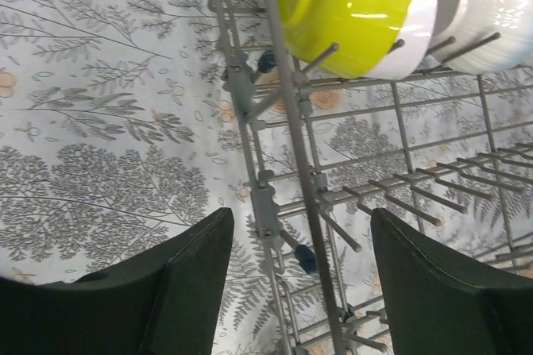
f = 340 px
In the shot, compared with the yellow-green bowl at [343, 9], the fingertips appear lower.
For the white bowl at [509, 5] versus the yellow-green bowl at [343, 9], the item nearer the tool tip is the yellow-green bowl.
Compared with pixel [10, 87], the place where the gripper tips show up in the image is lower.
